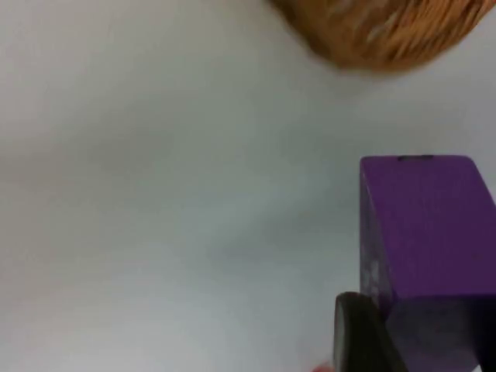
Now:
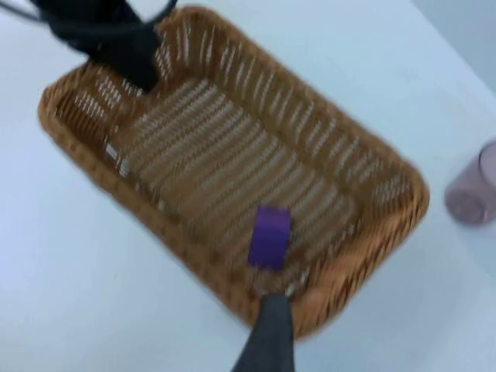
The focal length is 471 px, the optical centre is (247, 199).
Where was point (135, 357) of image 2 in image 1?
[119, 147]
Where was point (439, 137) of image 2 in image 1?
out of view
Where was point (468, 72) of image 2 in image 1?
out of view
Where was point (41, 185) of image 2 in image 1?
out of view
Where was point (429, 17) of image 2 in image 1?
out of view
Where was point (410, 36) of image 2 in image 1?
out of view
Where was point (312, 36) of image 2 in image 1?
out of view
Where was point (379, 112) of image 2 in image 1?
out of view
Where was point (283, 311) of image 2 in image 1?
on the gripper
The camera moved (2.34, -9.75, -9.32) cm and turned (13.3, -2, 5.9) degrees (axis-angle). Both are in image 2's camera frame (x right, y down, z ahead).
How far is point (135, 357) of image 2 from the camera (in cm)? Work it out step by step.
Same point in image 1: (119, 147)
Lens distortion: small
Corrected for the turn = (119, 147) rotated by (-13.3, 2, -5.9) degrees = (137, 269)
Disparity in y = 269 - 357 = -88 px
Pixels from centre = 269 - 199 = 70 px
Depth = (focal length * move down - pixels from centre * move ahead) / disparity = (471 * (-9.75) - 70 * (-9.32)) / (-88) = (-4592.25 - (-652.4)) / (-88) = -3939.85 / (-88) = 44.8 cm
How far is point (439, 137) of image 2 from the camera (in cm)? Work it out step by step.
Same point in image 1: out of view, so can't triangulate
Depth by eye ≈ 58.3 cm
